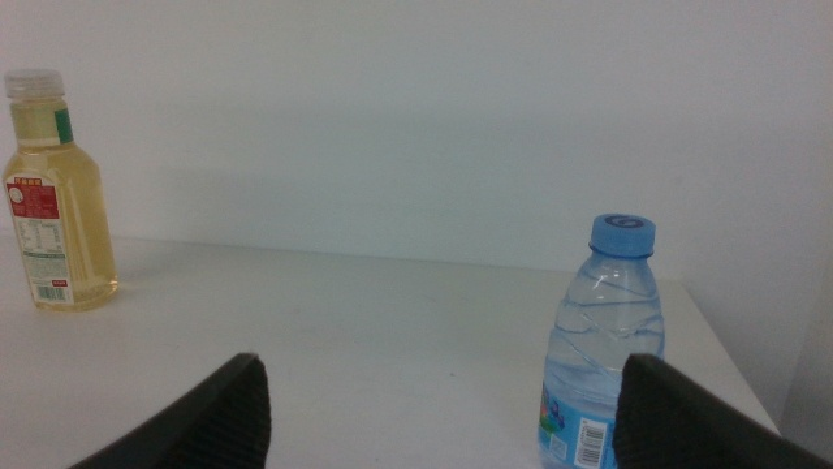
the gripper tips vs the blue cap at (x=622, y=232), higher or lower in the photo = Lower.
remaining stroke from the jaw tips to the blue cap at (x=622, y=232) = 19 cm.
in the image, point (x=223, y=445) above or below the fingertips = Below.
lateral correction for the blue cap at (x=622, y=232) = Right.
